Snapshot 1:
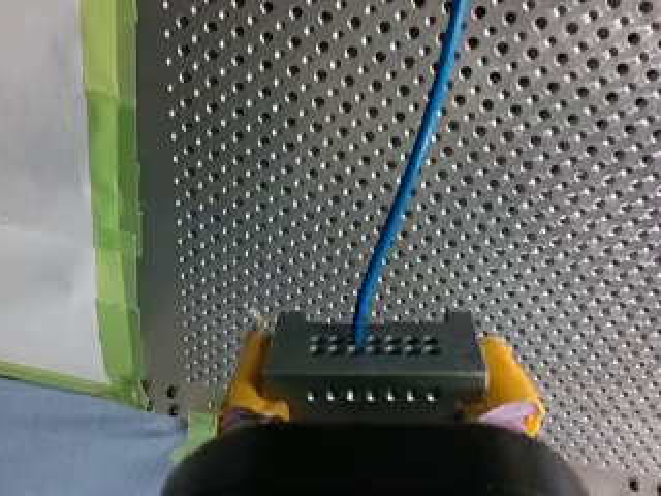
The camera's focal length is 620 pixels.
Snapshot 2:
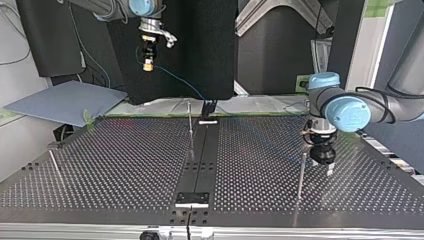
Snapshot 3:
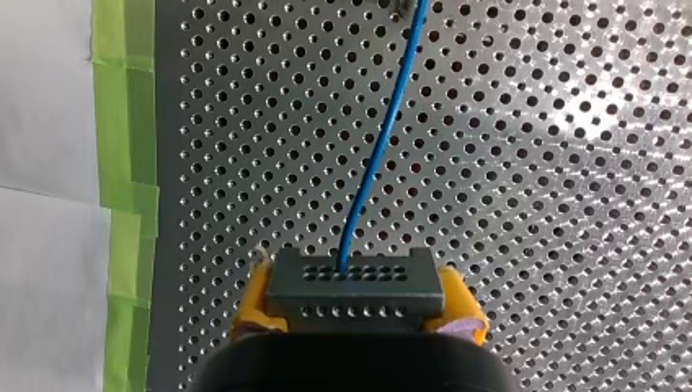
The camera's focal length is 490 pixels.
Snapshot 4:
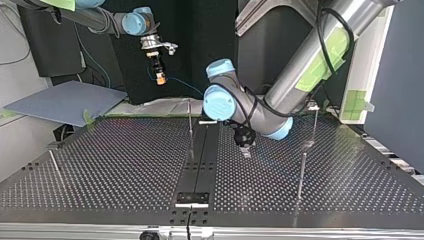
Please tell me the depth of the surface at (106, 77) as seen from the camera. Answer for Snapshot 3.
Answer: 39.5 centimeters
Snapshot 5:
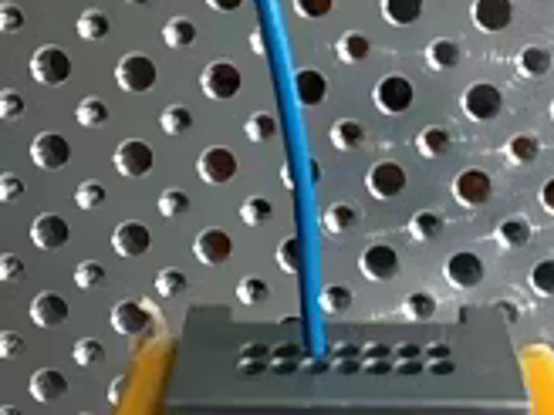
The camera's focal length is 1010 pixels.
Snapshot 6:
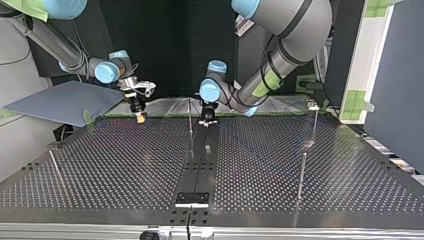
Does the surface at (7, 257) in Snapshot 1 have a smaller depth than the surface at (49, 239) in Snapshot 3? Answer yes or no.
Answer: no
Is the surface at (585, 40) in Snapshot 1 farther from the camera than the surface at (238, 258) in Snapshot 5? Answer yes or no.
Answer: yes
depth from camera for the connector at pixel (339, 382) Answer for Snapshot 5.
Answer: 12.2 centimeters
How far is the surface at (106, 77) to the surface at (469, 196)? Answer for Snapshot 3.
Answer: 30.7 centimeters
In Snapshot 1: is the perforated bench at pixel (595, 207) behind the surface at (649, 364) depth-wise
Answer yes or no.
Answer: no
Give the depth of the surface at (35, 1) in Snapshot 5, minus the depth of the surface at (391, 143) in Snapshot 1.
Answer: -23.4 centimeters
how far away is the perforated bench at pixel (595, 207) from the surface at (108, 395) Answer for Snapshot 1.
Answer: 55.5 centimeters
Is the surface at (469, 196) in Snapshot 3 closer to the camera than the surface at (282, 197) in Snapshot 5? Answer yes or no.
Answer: no
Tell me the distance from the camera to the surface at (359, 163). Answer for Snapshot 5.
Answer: 23.6 centimeters
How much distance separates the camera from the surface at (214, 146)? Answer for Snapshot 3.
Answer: 40.4 centimeters
